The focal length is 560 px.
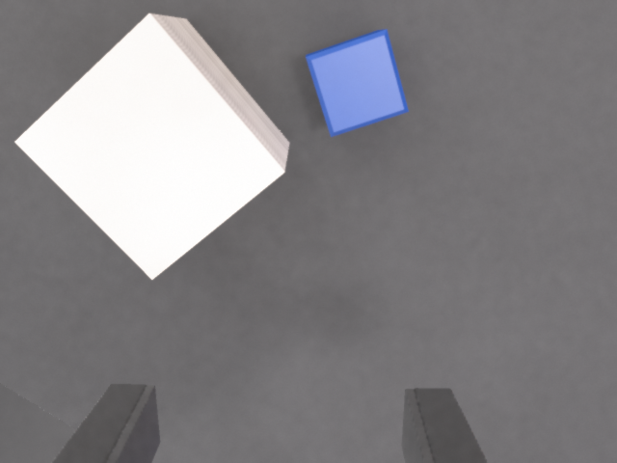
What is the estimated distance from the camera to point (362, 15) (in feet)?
0.60

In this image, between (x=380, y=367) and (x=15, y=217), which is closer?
(x=15, y=217)

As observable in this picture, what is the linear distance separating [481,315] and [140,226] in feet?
0.45

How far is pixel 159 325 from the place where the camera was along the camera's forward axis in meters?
0.22

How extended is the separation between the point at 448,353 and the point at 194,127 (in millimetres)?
140

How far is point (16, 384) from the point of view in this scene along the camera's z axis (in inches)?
9.11

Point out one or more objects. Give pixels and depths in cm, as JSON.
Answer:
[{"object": "block", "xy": [158, 143], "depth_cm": 15.3}]

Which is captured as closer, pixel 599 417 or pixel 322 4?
pixel 322 4

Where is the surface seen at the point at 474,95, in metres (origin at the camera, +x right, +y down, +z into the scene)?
(0.058, -0.047, 0.193)

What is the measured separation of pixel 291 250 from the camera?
212 mm

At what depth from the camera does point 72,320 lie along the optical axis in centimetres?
22.2

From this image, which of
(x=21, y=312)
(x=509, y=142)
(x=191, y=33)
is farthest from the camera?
(x=21, y=312)

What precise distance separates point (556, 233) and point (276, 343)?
0.12 meters

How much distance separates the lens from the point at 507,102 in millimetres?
194

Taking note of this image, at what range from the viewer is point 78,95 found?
0.15 m

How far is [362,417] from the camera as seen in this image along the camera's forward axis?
0.24 metres

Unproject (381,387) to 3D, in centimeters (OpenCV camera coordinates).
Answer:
(3.0, 6.5, 23.2)

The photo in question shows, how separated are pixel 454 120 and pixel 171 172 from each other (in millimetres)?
101
